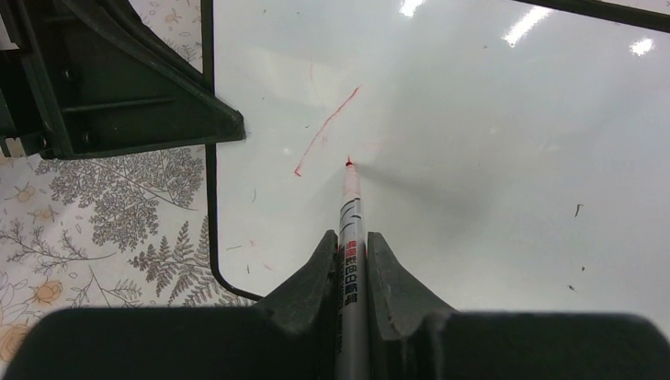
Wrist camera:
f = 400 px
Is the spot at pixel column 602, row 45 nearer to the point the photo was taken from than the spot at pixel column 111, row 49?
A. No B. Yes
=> B
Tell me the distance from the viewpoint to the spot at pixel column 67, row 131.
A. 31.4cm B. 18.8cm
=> B
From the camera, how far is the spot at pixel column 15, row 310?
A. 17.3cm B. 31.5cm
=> B
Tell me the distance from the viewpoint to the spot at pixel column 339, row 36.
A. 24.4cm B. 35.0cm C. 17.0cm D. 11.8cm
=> C
